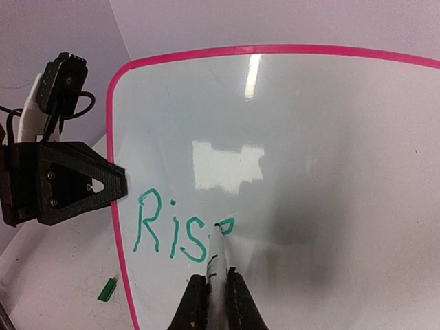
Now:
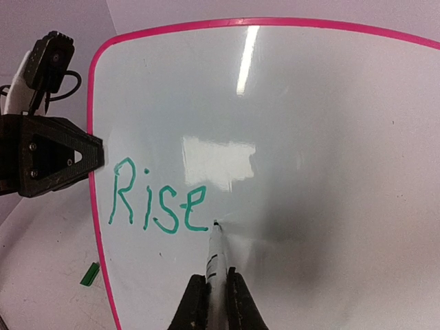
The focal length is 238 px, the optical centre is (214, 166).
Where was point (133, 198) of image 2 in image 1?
[158, 228]
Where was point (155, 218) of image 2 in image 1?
[182, 248]
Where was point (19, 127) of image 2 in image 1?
[35, 155]
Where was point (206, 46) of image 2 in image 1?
[232, 76]
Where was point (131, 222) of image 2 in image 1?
[157, 250]
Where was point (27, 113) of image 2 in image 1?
[41, 137]
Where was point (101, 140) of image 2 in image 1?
[123, 170]
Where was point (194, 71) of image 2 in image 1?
[220, 102]
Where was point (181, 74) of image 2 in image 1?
[206, 105]
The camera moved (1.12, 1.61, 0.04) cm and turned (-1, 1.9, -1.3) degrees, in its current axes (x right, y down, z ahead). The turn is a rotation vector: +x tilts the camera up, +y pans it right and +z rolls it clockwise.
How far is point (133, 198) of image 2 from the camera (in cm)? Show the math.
Match in image 1: (158, 228)
Lens distortion: small
Corrected for the turn = (158, 228) rotated by (1, -1.9, 1.3) degrees = (149, 223)
Disparity in y = 223 - 198 = 25 px
Pixels from centre = 223 - 166 = 57 px
Depth = (focal length * move down - pixels from centre * move ahead) / disparity = (238 * 1.61 - 57 * 0.04) / 25 = (383.18 - 2.28) / 25 = 380.9 / 25 = 15.2 cm
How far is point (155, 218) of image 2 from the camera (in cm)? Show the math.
Match in image 1: (182, 248)
Lens distortion: too large to triangulate
Depth by eye: about 14.9 cm
